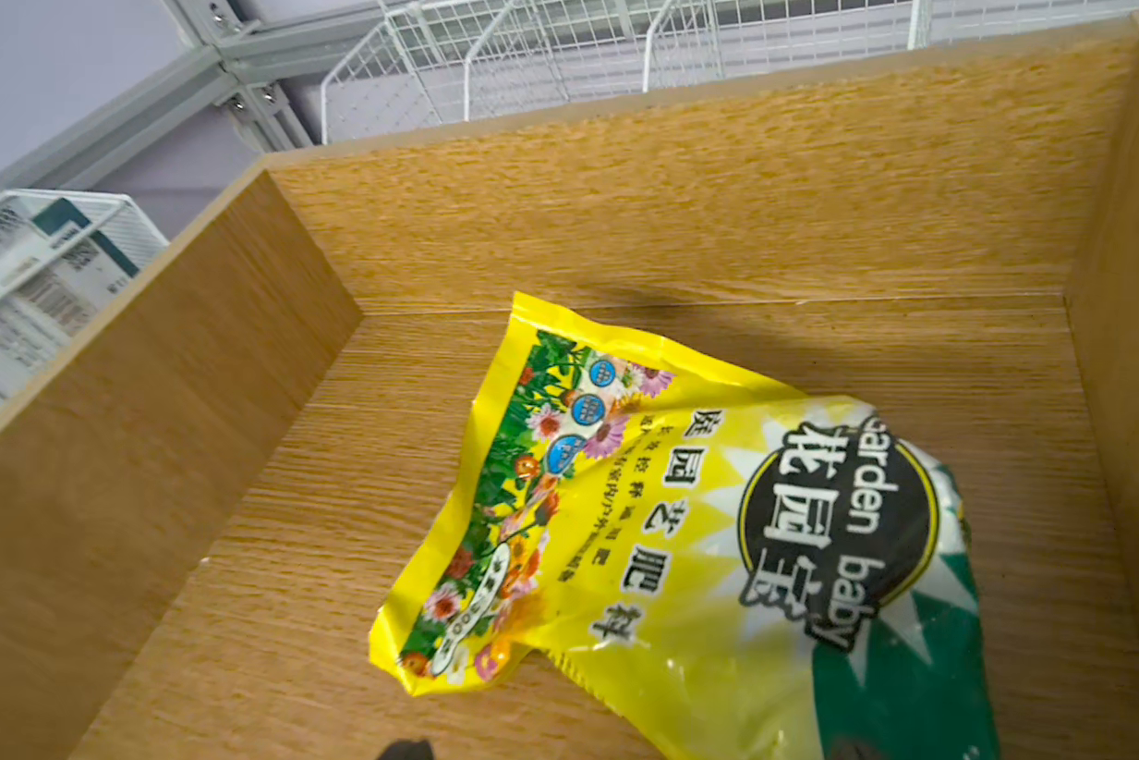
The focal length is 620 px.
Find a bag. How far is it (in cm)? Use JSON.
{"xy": [694, 528], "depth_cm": 13.8}
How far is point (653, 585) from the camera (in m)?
0.135
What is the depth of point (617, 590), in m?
0.138
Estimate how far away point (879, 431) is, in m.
0.129
